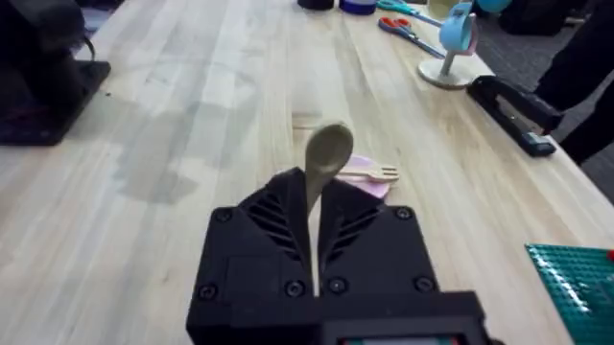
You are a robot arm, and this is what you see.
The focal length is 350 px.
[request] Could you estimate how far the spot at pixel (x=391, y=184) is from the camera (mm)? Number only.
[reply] 438
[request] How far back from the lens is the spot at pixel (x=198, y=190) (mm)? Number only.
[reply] 398
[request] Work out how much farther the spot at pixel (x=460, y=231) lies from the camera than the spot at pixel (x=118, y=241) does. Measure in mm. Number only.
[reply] 52
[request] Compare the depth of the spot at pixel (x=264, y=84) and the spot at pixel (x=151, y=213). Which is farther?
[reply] spot at pixel (x=264, y=84)
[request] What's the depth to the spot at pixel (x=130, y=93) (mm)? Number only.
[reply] 528
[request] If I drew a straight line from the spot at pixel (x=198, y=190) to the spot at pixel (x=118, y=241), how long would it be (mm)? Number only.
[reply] 95
